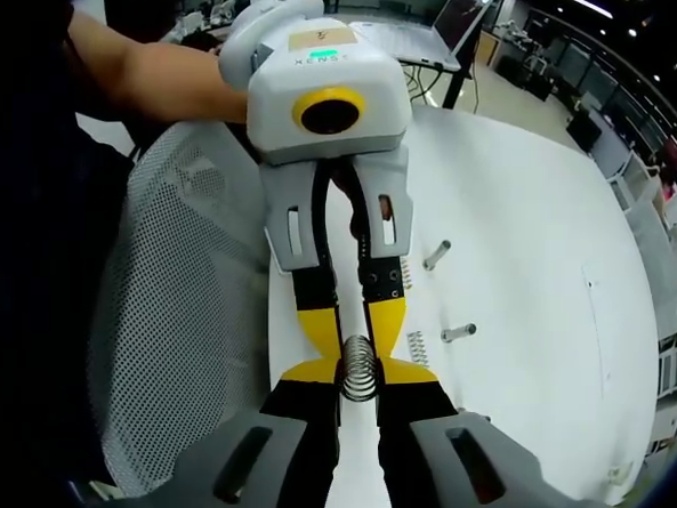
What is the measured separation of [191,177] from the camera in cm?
21.3

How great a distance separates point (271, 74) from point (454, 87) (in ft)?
2.269

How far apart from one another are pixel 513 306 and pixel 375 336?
0.268m

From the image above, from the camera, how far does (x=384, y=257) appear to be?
0.127 metres

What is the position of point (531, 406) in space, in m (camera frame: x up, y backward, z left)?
(-0.212, -0.201, -0.262)

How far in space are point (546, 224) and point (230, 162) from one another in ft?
1.799

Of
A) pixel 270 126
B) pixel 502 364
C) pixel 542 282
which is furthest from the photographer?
pixel 542 282

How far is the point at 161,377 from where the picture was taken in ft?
0.479

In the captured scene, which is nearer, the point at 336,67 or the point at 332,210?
the point at 336,67

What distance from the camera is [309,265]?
0.415 ft

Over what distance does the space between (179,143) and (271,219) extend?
16.9 cm

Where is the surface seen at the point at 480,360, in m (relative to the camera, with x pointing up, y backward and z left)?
(-0.130, -0.239, -0.171)

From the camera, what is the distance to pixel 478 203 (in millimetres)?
348

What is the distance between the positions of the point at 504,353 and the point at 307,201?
0.988ft

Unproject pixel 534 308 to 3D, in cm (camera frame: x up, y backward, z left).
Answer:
(-8.2, -26.8, -29.2)

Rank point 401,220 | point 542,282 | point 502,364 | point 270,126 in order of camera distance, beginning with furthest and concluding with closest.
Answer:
point 542,282 → point 502,364 → point 401,220 → point 270,126

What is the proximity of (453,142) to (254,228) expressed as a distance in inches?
16.38

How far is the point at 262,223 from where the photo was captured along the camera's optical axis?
1.097ft

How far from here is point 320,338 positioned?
0.418 ft

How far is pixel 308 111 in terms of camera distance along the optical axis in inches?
2.94

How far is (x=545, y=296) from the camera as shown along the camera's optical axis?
277mm

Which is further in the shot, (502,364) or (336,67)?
(502,364)

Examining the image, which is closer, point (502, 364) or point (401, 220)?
point (401, 220)
